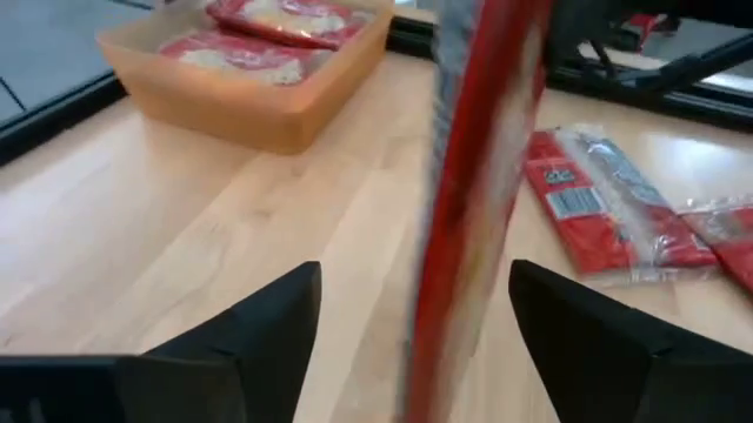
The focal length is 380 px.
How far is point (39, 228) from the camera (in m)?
0.250
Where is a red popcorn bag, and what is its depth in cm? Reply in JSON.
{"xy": [312, 24], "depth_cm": 38.8}
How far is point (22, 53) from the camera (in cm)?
209.9
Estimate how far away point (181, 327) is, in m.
0.212
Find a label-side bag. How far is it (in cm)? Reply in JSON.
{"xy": [624, 230], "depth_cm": 27.4}
